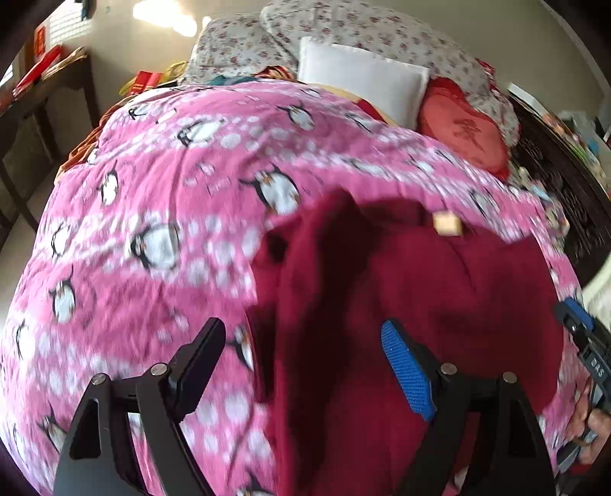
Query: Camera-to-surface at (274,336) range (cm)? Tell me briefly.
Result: Roughly 14.3 centimetres from the viewpoint.
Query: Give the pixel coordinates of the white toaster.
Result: I can't find the white toaster in this picture.
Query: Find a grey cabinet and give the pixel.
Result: This image doesn't seem to have a grey cabinet in it.
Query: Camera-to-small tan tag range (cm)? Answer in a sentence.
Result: It's roughly 19.7 centimetres from the lens.
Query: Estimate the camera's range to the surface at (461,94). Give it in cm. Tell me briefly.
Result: 55.9 centimetres, roughly.
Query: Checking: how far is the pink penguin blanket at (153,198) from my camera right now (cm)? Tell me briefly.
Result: 17.8 centimetres or so.
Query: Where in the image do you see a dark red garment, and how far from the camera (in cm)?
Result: (439,290), 16.3 centimetres
